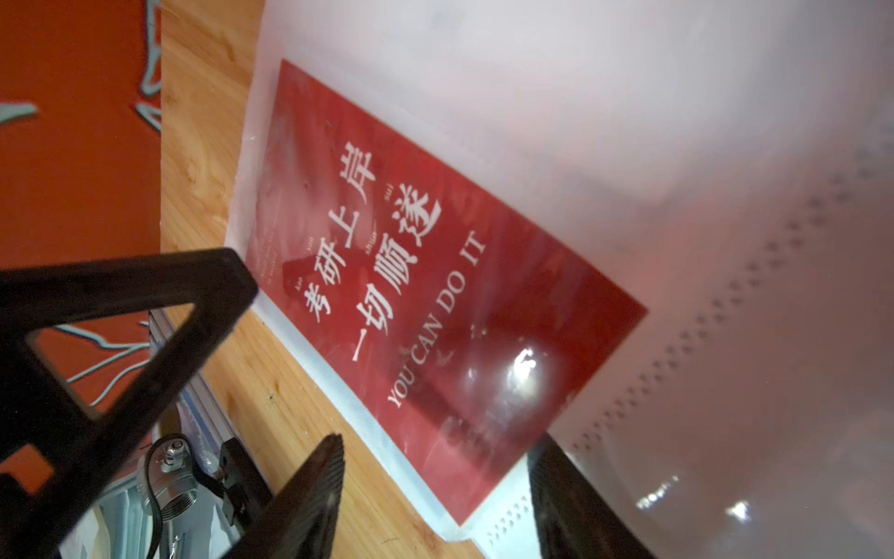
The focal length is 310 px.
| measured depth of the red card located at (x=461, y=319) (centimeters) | 11 |
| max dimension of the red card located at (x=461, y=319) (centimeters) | 17 |
